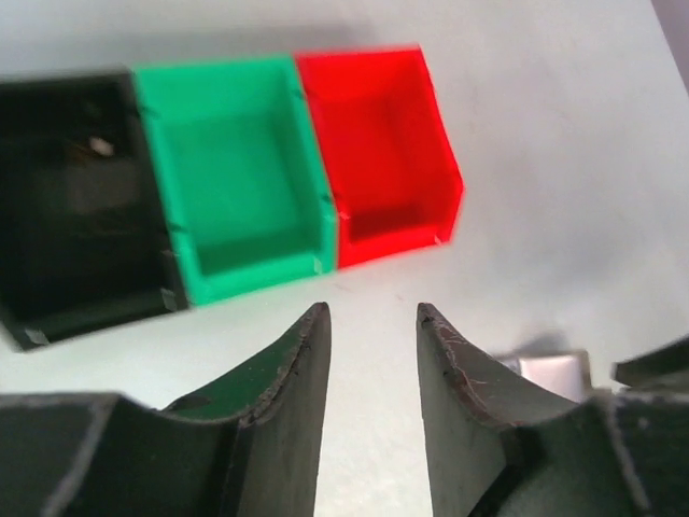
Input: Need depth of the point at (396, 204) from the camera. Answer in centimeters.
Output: 46.7
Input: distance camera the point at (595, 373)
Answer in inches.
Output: 19.8
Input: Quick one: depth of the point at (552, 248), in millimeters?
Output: 512
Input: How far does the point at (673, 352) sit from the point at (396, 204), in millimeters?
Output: 273
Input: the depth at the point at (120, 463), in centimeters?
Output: 3.5
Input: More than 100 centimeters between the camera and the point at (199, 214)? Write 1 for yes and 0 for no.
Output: 0
